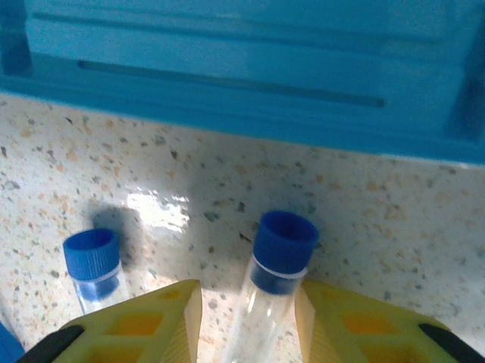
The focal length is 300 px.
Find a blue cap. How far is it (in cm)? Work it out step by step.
Location: (286, 237)
Endpoints: (257, 232), (312, 253)
Span in the image = √((312 - 257)² + (253 - 232)²) = 59 px
Actual span ≈ 1.5 cm
Distance = focal length · actual span / span in the image = 300 · 1.5 / 59 = 7.6 cm
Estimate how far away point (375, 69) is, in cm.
6.1
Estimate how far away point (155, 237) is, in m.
0.096
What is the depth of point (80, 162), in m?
0.091
